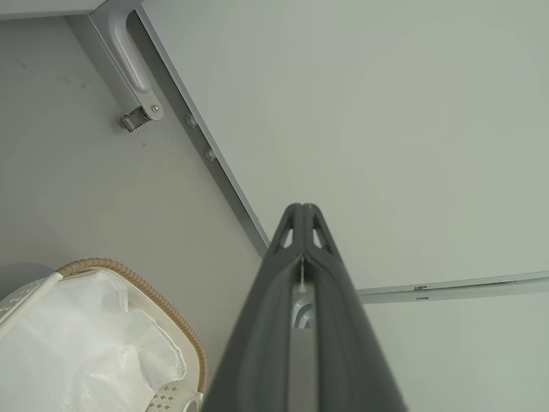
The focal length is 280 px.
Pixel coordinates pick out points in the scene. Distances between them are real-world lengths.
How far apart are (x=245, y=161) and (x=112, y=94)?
0.314 metres

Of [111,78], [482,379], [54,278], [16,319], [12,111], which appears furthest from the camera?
[482,379]

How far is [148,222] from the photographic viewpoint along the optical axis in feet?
1.954

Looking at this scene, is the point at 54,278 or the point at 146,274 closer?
the point at 54,278

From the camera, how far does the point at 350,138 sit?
1.983 feet

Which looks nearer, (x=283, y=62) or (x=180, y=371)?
(x=180, y=371)

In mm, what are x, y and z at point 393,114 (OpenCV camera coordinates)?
(244, -189, 546)

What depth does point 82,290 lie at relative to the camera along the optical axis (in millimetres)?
363

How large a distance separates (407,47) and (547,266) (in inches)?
26.05

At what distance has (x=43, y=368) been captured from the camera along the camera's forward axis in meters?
0.349

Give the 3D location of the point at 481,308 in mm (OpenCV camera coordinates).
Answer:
(623, 311, 792)

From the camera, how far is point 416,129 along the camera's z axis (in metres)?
0.549

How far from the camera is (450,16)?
1.390 feet

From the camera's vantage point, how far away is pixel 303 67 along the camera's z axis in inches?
21.53

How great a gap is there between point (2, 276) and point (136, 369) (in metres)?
0.232

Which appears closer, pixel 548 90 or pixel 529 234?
pixel 548 90

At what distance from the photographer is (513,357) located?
2.852 ft

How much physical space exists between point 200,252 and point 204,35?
49.0 cm

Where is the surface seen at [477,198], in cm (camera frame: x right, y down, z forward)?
(46.3, -1.6, 59.7)

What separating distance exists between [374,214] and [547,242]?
41.3 centimetres

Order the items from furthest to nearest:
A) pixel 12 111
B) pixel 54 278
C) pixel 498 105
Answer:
1. pixel 498 105
2. pixel 12 111
3. pixel 54 278

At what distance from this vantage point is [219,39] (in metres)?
0.561

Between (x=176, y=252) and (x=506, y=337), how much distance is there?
1.029 meters
